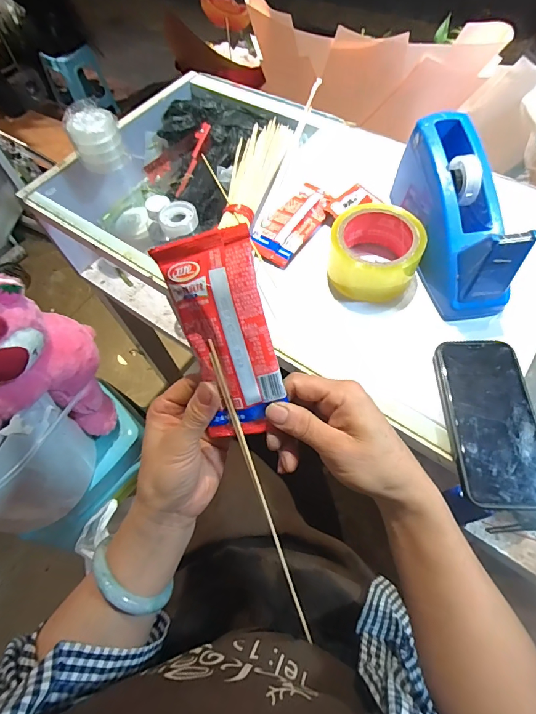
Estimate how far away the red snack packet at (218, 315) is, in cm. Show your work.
Opposite edges: (196, 234), (258, 433)
True size ≈ 13.7 cm
Size in the image = √((258 − 196)² + (433 − 234)²) = 208 px
Focal length ≈ 370 px
Depth = focal length × true size ÷ size in the image = 370 × 13.7 ÷ 208 = 24.4 cm
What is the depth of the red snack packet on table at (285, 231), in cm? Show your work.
Opposite edges: (320, 190), (263, 257)
True size ≈ 11.5 cm
Size in the image = √((320 − 263)² + (257 − 190)²) = 88 px
Depth = focal length × true size ÷ size in the image = 370 × 11.5 ÷ 88 = 48.4 cm
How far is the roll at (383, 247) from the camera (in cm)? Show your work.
Opposite edges: (376, 203), (376, 304)
True size ≈ 11.5 cm
Size in the image = 304 − 203 = 101 px
Depth = focal length × true size ÷ size in the image = 370 × 11.5 ÷ 101 = 42.1 cm
